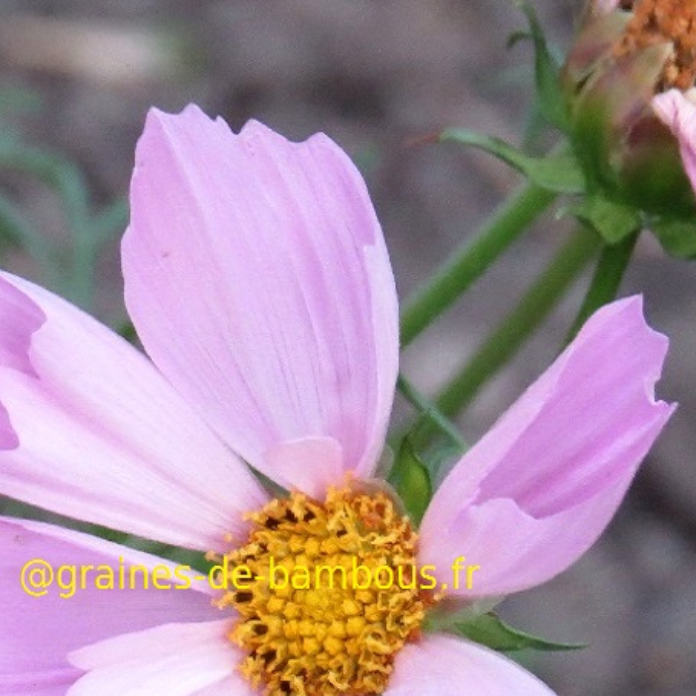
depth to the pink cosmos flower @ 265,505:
25 cm
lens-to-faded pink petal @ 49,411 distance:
24 cm
